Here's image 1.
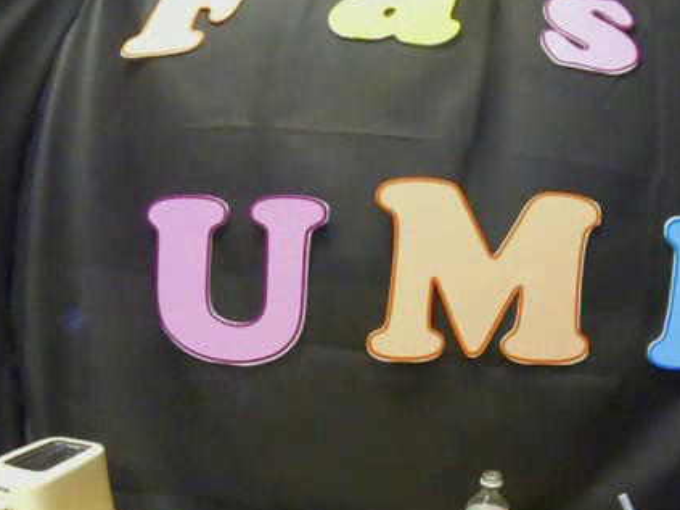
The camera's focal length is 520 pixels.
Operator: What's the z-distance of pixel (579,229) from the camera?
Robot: 728 mm
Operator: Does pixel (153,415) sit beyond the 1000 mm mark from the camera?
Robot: no
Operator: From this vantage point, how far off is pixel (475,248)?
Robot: 745 mm
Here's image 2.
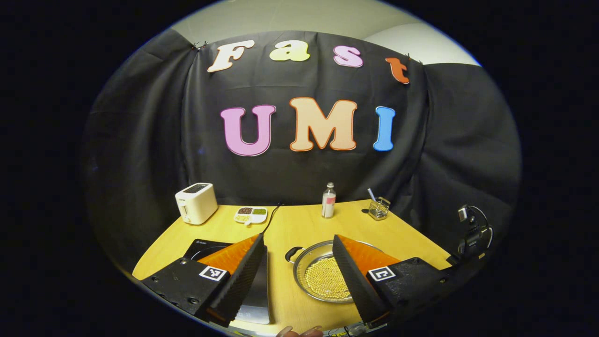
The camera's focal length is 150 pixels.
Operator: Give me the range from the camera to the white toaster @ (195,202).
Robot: 522 mm
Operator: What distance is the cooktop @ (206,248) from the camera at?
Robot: 331 mm
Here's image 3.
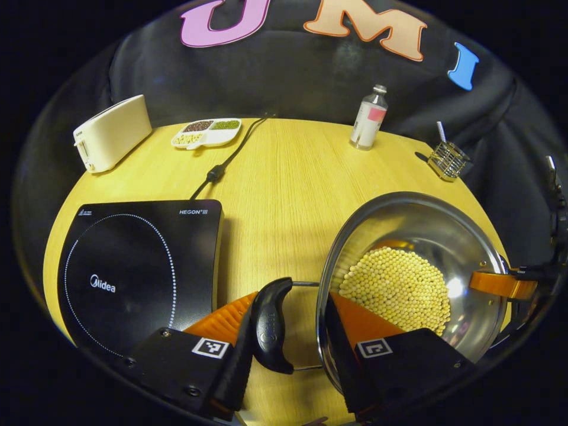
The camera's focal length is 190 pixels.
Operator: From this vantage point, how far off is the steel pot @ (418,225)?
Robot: 182 mm
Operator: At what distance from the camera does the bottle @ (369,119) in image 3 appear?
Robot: 335 mm
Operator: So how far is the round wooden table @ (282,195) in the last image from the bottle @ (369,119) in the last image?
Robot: 282 mm
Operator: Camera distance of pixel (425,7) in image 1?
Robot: 786 mm
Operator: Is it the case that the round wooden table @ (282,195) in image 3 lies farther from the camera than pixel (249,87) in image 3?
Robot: no
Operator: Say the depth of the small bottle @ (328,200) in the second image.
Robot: 646 mm
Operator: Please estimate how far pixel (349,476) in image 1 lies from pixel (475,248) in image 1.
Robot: 449 mm
